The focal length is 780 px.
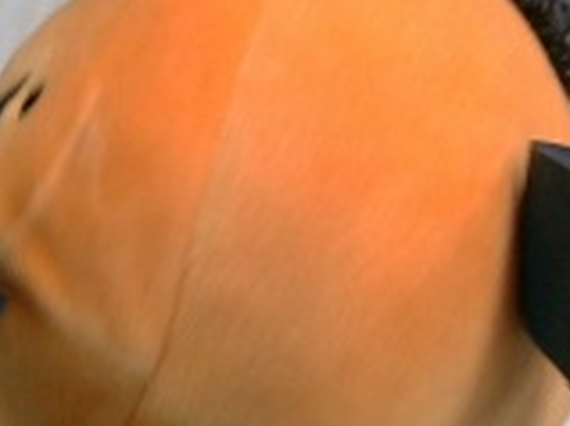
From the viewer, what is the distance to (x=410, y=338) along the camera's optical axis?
0.089m

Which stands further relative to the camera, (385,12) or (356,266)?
(385,12)

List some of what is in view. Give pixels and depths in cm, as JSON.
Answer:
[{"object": "ball", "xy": [285, 230], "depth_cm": 8.3}]

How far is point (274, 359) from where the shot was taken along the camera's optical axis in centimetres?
8.4

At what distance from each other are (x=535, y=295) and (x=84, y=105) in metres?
0.059

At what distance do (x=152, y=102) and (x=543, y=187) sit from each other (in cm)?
5.0

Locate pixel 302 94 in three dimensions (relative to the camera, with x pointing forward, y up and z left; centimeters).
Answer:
(9.1, 1.4, -0.2)

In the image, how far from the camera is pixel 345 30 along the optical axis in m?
0.108

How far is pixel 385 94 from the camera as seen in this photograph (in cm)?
10.7

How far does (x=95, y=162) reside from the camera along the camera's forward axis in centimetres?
8.8

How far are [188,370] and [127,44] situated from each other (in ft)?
0.149

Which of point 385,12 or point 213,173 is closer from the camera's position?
point 213,173

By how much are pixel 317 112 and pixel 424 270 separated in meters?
0.021

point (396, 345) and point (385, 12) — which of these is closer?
point (396, 345)

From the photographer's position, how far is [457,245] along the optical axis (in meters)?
0.092

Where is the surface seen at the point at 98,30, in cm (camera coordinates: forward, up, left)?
(9.2, 2.2, 2.3)

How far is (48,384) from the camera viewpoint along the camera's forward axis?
8.8cm

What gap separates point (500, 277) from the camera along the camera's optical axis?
0.098 m
